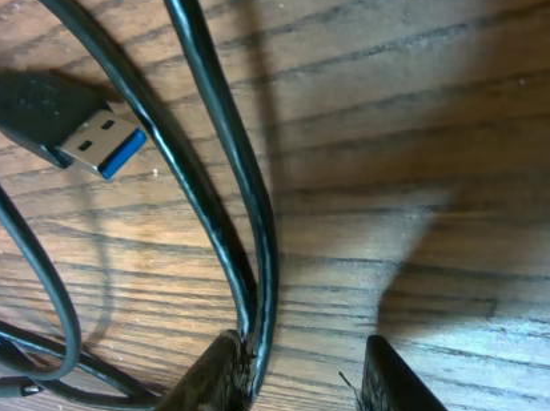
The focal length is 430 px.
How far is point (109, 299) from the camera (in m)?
0.134
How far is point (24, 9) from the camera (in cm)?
9.3
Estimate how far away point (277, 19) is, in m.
0.075
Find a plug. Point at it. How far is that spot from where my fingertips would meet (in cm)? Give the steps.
Where the fingertips would meet: at (310, 356), depth ≈ 9.5 cm
Plug: at (51, 113), depth ≈ 9.2 cm
Forward = object depth − fingertip depth = 9.2 − 9.5 = -0.3 cm
Right of the fingertips ≈ -5.6 cm
Down from the fingertips ≈ -5.3 cm
Distance = √(forward² + right² + down²) = √((-0.3)² + (-5.6)² + (-5.3)²) = 7.7 cm
